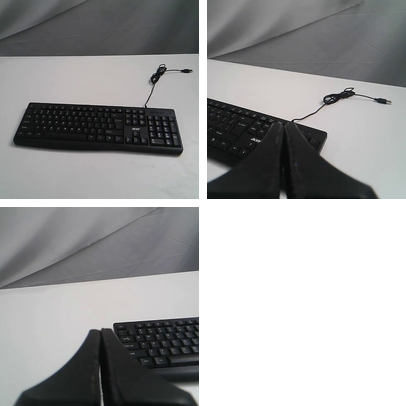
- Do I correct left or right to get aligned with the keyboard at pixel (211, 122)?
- Left.
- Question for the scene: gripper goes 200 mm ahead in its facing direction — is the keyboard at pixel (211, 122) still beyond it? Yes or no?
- Yes.
